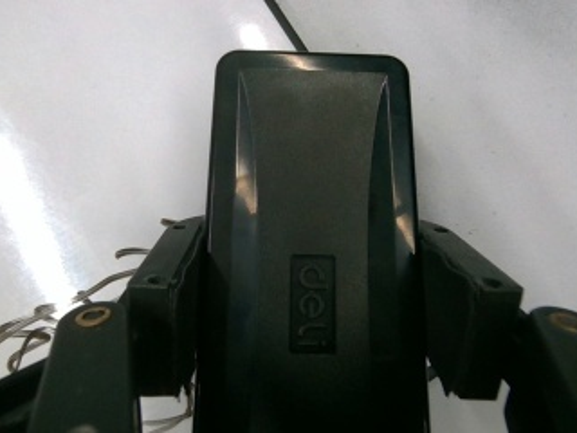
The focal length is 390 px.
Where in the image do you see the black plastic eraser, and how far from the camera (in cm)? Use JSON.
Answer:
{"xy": [312, 224], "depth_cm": 7.9}

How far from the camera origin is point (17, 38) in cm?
12.3

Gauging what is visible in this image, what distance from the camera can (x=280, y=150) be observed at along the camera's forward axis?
0.267 ft

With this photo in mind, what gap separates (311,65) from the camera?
0.282ft

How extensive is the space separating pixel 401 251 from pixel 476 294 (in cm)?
1.8

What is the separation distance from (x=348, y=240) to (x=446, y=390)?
0.032 metres

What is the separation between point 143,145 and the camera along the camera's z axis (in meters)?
0.120

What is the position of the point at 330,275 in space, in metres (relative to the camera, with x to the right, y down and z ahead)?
(0.008, 0.011, 0.078)

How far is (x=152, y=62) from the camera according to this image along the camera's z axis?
126 mm

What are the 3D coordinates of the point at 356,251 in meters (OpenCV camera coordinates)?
(0.013, 0.007, 0.079)

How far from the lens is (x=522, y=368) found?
0.064 metres

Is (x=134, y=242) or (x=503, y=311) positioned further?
(x=134, y=242)

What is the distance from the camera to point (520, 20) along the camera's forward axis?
0.151m

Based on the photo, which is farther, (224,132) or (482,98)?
(482,98)

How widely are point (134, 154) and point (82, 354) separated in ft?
0.261

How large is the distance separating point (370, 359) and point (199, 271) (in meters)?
0.037

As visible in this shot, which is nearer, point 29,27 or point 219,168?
point 219,168

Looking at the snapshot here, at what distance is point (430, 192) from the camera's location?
0.131 metres
